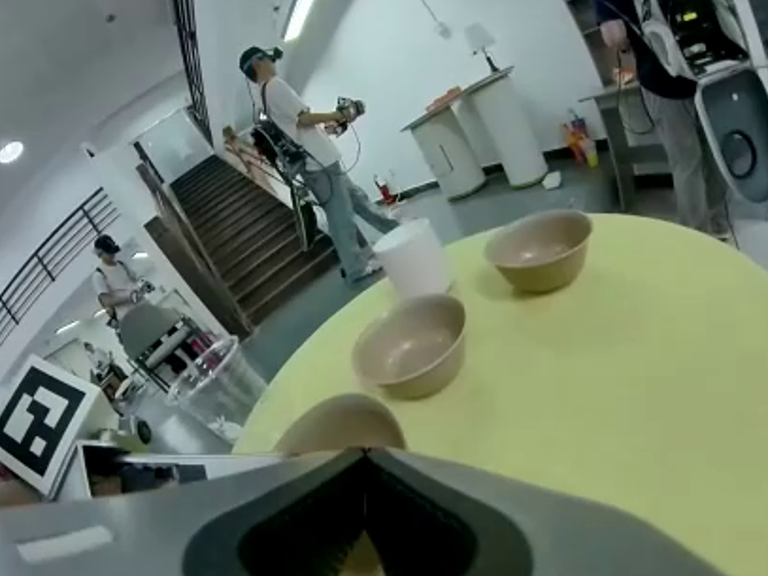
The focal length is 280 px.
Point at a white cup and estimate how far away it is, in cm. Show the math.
Position in the image: (412, 259)
Opposite edges: (387, 277), (442, 249)
Apparent size = √((442 - 387)² + (277 - 249)²) = 62 px
True size ≈ 7.9 cm
Distance from the camera = focal length · true size / apparent size = 280 · 7.9 / 62 = 35.7 cm
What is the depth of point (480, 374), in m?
0.234
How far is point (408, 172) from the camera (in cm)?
325.1
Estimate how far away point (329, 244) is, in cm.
281.3
